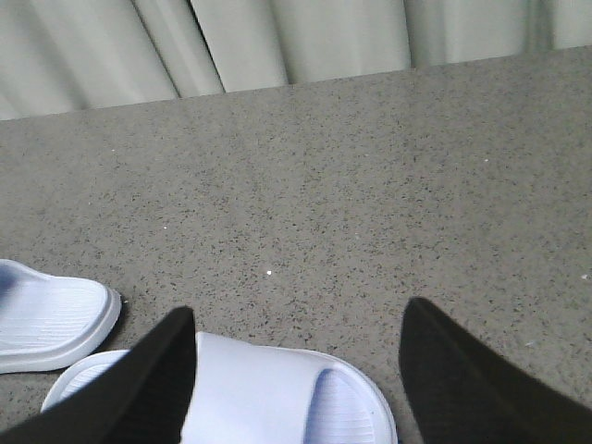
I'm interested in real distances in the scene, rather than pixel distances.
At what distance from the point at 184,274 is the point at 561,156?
1.182 feet

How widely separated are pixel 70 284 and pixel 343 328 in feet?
0.815

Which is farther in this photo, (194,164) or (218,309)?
(194,164)

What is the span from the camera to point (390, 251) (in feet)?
1.253

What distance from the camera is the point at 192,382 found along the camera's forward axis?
106mm

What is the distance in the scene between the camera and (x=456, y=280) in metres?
0.347

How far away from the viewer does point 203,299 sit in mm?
391

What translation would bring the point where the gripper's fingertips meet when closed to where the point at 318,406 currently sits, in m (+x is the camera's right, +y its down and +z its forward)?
(0.011, 0.088, 0.163)

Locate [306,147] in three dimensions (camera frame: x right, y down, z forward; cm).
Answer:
(0.8, -7.4, 51.9)

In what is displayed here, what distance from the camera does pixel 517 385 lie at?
0.245 feet

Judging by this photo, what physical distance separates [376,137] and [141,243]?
0.898 feet

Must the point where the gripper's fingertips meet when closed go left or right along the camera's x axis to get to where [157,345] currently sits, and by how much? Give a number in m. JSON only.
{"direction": "left", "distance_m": 0.029}

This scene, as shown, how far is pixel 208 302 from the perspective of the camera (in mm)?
387

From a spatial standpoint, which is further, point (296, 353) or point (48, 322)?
point (48, 322)

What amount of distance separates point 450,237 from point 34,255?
1.395 feet

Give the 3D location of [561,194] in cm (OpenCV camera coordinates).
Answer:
(22.0, -1.5, 38.4)

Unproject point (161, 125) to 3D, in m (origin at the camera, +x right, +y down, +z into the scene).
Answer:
(-0.193, -0.122, 0.635)

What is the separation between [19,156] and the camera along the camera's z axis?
66.4 cm

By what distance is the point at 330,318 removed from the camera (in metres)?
0.348

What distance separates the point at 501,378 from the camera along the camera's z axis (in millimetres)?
77

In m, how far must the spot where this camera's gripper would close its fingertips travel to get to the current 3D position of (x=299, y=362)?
0.180

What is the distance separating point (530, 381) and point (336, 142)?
17.68 inches

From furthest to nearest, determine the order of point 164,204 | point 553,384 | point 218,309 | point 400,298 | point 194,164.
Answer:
1. point 194,164
2. point 164,204
3. point 218,309
4. point 400,298
5. point 553,384

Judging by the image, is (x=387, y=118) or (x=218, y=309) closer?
(x=218, y=309)

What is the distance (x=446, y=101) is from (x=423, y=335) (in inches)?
18.61

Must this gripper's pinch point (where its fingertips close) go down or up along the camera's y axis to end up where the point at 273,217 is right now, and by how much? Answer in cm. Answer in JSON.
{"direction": "up", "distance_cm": 2.6}

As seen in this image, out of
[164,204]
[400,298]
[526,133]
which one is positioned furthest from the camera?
[164,204]
